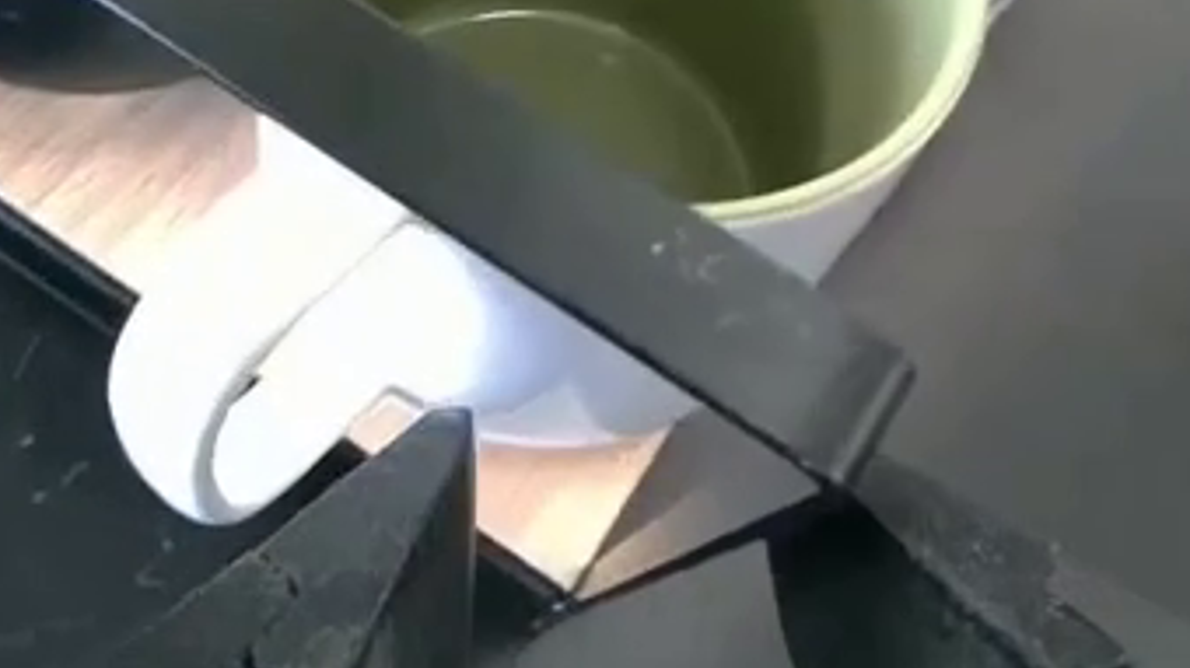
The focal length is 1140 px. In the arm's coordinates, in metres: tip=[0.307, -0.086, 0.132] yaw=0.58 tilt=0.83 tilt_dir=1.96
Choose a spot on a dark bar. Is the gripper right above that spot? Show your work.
Dark bar: at (267, 8)
Where the gripper would land: (622, 457)
Error right in the image ~ -0.035 m
Error up in the image ~ 0.024 m
Image right, in the arm's axes = (cos(yaw), sin(yaw)) = (cos(0.58), sin(0.58)) = (0.836, 0.548)
Image up, in the arm's axes = (-sin(yaw), cos(yaw)) = (-0.548, 0.836)
Move = error right * image right + error up * image up = -0.035 * (0.836, 0.548) + 0.024 * (-0.548, 0.836) = (-0.042, 0.001) m
Target = tip + move = (0.307, -0.086) + (-0.042, 0.001) = (0.265, -0.085) m
Distance to move = sqrt((-0.042)**2 + 0.001**2) = 0.042 m
Lined up (within 0.02 m)? 0.042 >= 0.02, so no
